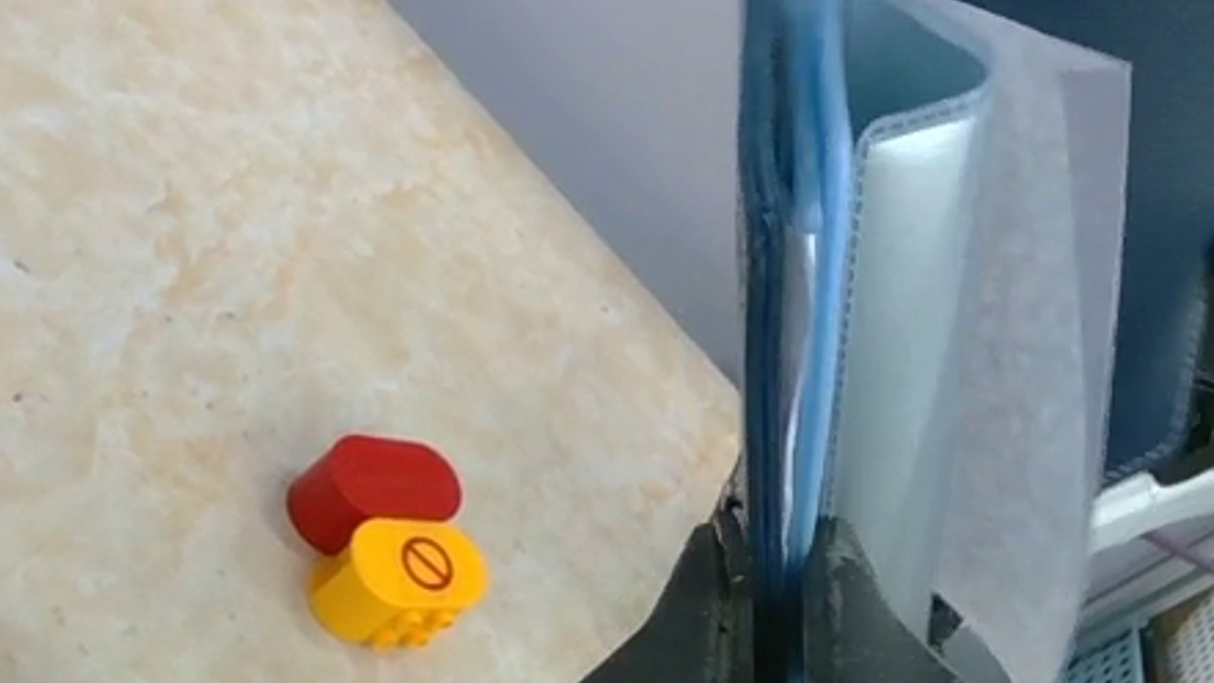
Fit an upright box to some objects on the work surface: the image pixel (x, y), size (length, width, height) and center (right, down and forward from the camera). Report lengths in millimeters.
1. yellow toy block: [395, 585], [59, 41, 33], [-83, 100, 483] mm
2. red toy block: [364, 477], [56, 38, 34], [-96, 65, 504] mm

